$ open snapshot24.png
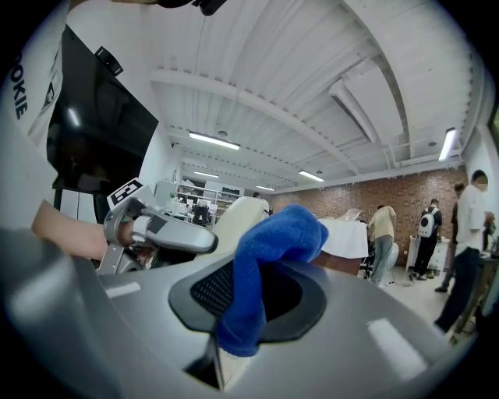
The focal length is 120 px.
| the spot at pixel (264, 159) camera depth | 389 cm |
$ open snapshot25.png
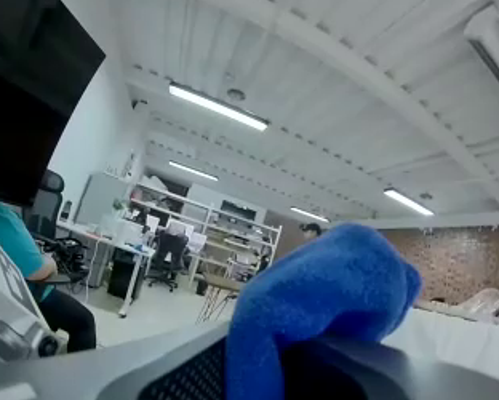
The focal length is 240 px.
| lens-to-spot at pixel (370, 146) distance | 308 cm |
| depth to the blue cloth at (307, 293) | 8 cm |
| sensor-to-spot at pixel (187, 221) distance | 430 cm |
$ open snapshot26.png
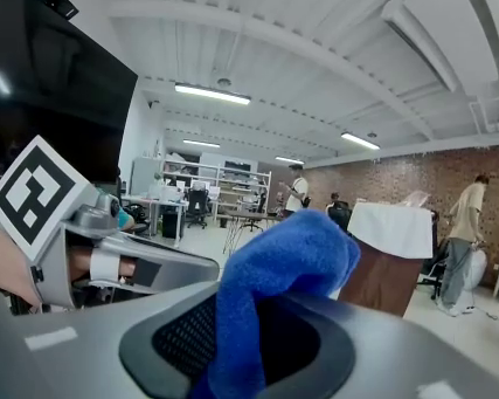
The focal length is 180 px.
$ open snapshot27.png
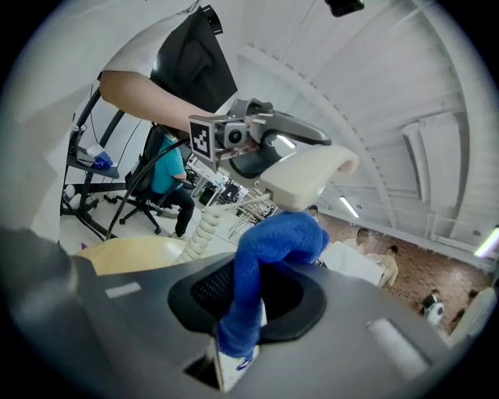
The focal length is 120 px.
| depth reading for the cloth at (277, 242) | 8 cm |
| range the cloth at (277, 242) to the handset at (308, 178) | 5 cm |
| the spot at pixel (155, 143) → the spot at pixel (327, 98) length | 239 cm |
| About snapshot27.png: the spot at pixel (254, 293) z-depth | 7 cm |
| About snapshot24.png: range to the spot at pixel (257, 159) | 396 cm |
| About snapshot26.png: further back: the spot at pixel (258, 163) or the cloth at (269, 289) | the spot at pixel (258, 163) |
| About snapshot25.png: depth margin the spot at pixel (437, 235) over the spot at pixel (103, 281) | 82 cm |
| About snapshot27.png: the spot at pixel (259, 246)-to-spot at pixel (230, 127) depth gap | 5 cm |
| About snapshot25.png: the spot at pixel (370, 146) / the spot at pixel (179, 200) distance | 330 cm |
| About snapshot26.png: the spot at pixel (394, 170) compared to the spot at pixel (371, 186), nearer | the spot at pixel (394, 170) |
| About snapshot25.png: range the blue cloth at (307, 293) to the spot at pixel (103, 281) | 369 cm |
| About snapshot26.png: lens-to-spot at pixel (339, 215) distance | 341 cm |
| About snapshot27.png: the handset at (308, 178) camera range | 9 cm |
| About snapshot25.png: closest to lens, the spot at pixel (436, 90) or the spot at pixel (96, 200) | the spot at pixel (436, 90) |
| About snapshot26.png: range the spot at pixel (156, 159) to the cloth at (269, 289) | 354 cm |
